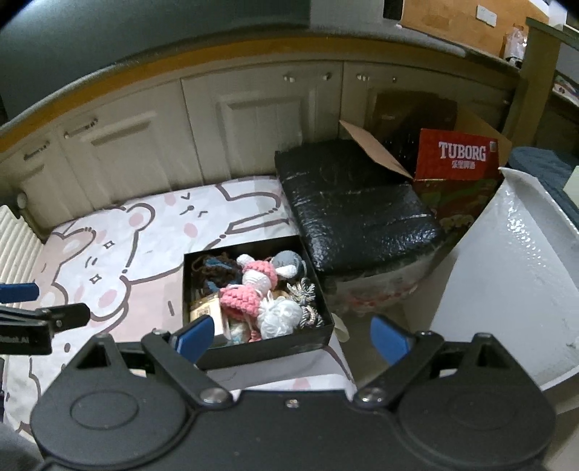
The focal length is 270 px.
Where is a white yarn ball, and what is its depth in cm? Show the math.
Pixel: (280, 314)
Endpoints: (259, 313), (297, 325)
Apparent size = √((297 - 259)² + (325 - 313)²) = 40 px
Physical size ≈ 5.1 cm
Depth = focal length × physical size / apparent size = 270 × 5.1 / 40 = 34.4 cm
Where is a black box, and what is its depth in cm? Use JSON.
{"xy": [302, 341], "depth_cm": 32.8}
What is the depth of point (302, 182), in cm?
48.6
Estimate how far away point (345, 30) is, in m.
0.36
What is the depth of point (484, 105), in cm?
52.7
